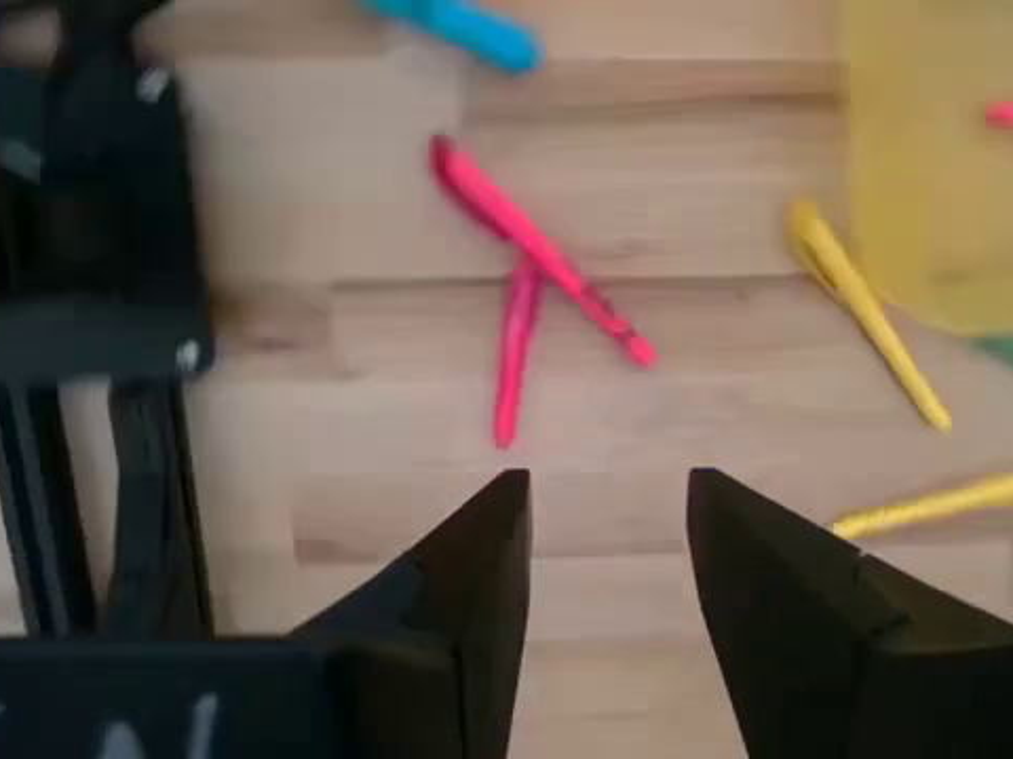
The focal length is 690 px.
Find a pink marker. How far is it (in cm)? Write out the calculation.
Location: (459, 171)
Endpoints: (431, 145), (647, 366)
Size in the image = √((647 − 431)² + (366 − 145)²) = 309 px
Actual size ≈ 13.7 cm
Distance = focal length × actual size ÷ size in the image = 690 × 13.7 ÷ 309 = 30.6 cm
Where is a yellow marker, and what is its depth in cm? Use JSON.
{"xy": [822, 251], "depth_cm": 31.3}
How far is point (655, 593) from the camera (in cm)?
35.1
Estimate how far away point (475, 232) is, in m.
0.30
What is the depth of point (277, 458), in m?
0.32
